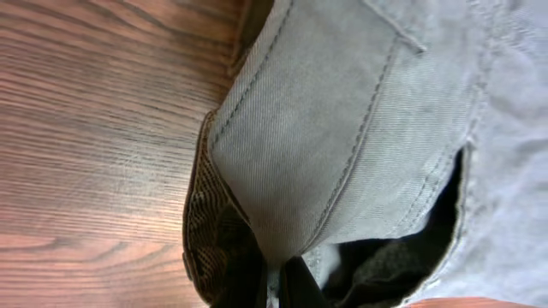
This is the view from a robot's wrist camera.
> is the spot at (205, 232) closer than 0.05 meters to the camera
no
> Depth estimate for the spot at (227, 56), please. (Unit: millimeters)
150 millimeters
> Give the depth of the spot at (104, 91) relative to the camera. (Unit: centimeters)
14.6 centimeters
